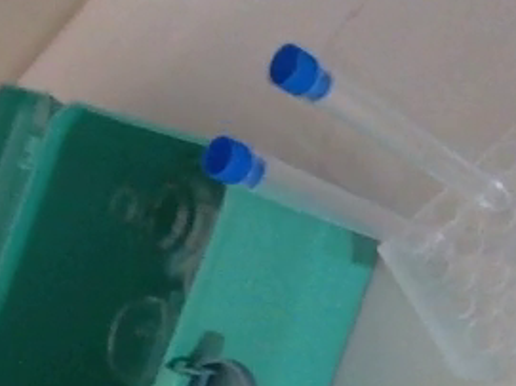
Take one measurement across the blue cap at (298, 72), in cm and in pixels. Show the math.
Physical size ≈ 2.2 cm
Edges: (273, 57), (328, 90)
Apparent size = √((328 - 273)² + (90 - 57)²) = 64 px
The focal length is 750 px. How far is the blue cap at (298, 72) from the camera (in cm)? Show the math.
Distance = focal length · physical size / apparent size = 750 · 2.2 / 64 = 25.8 cm
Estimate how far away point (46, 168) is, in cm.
41.0
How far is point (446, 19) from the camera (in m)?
0.41
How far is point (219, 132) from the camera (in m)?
0.51
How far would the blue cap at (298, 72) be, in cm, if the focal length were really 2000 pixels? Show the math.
Distance = focal length · physical size / apparent size = 2000 · 2.2 / 64 = 68.8 cm
